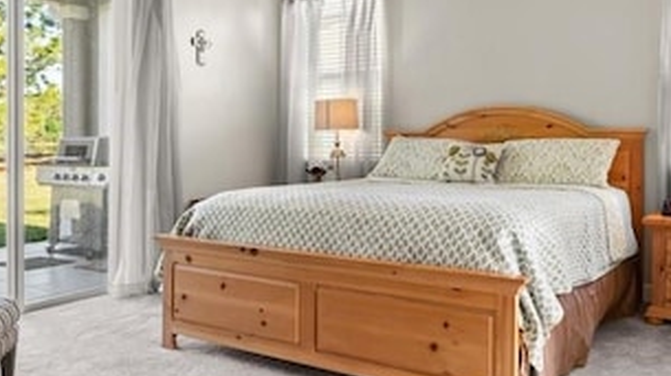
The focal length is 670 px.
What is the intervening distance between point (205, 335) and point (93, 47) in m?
2.40

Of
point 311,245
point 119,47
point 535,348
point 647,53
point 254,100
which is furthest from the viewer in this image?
point 254,100

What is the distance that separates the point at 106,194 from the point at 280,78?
1766 mm

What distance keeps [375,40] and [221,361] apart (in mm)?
2847

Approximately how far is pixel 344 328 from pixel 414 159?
1851mm

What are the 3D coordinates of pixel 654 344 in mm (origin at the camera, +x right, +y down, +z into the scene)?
(1644, 802, 3326)

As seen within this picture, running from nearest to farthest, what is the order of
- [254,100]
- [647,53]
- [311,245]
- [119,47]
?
[311,245] < [647,53] < [119,47] < [254,100]

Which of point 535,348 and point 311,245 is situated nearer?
point 535,348

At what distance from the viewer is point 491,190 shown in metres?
3.64

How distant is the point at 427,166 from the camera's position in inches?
174

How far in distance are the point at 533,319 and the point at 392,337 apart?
23.7 inches

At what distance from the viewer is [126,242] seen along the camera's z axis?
4891mm

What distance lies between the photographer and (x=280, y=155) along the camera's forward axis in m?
5.86

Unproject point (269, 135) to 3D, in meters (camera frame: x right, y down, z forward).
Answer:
(-0.54, -0.47, 5.94)

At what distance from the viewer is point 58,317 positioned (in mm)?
4345

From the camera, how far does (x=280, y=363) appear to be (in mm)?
3315

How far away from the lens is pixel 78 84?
186 inches

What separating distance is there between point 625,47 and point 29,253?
13.2 feet

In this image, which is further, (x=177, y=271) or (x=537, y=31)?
(x=537, y=31)

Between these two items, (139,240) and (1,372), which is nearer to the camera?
(1,372)

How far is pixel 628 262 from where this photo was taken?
12.7 feet

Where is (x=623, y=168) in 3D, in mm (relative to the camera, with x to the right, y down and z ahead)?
(1815, -123, 4006)

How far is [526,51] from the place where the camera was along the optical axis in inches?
177
